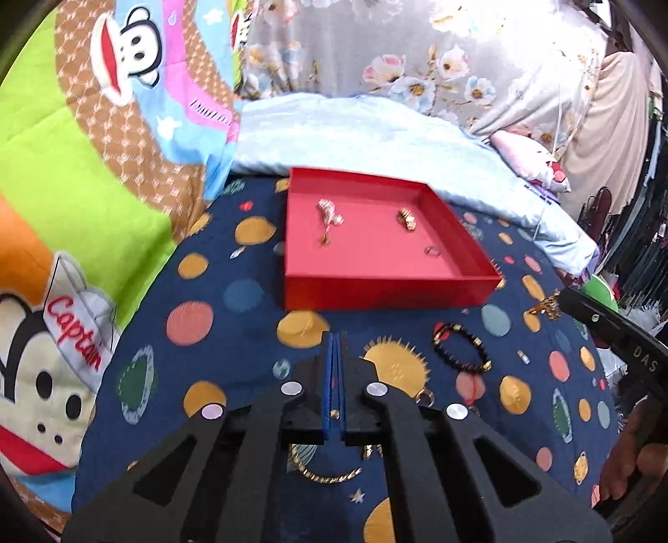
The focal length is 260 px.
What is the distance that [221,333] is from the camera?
21.2 centimetres

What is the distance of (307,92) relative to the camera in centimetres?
97.0

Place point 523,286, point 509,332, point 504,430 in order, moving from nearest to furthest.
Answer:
1. point 504,430
2. point 509,332
3. point 523,286

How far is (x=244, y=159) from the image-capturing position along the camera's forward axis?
41.2 cm

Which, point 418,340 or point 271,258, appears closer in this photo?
point 418,340

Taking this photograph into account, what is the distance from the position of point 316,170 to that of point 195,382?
339 mm

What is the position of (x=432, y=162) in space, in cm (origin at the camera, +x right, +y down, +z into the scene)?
(25.6, -28.2, 58.9)

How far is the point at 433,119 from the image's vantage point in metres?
1.020

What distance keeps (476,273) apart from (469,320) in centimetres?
6.8

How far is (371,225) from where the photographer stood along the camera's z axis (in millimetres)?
374

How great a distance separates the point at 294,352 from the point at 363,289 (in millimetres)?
83

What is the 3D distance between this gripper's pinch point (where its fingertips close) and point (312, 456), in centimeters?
10.3

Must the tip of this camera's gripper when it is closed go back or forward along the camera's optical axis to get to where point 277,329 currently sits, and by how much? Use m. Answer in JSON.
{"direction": "forward", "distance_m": 0.096}

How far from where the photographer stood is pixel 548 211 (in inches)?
24.38

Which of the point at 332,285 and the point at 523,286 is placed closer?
the point at 332,285

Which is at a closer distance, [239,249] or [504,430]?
[504,430]

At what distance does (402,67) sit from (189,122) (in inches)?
38.14

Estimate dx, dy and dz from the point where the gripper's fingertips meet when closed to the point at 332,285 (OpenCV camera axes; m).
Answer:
(-0.001, -0.022, 0.091)

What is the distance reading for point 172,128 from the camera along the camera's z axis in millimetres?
343

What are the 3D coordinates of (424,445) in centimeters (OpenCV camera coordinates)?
(2.3, 4.3, 5.1)

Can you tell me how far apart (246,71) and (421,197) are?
94.6 centimetres

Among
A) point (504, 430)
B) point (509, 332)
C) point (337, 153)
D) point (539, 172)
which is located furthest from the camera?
point (539, 172)

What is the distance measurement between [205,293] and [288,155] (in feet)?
1.030

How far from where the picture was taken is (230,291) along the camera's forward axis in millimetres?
248

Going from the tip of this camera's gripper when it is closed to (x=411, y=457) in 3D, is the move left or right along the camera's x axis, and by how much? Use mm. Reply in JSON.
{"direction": "right", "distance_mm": 19}

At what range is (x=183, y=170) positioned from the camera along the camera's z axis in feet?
1.106

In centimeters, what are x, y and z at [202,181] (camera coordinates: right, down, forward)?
(-19.9, -13.6, 33.7)
